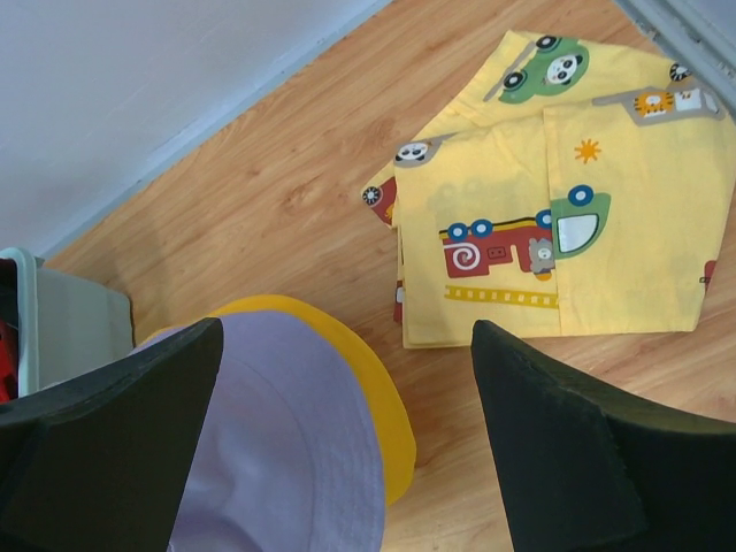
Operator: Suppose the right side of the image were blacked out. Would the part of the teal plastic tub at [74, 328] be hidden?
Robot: no
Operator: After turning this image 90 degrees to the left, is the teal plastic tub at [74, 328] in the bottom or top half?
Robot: bottom
